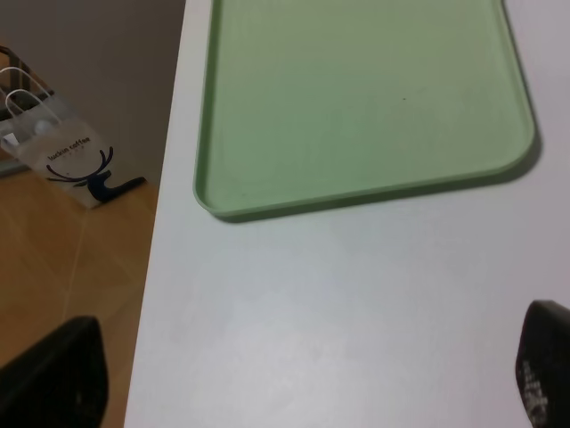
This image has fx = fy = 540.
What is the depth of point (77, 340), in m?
0.098
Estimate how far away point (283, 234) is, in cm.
39.5
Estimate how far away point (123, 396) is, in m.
1.223
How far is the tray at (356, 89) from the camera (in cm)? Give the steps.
Real span ≈ 25.7 cm
Opposite edges: (202, 111), (532, 111)
Span in pixels = 532 - 202 = 330 px
Distance from the camera = focal length · real span / span in pixels = 540 · 25.7 / 330 = 42.1 cm
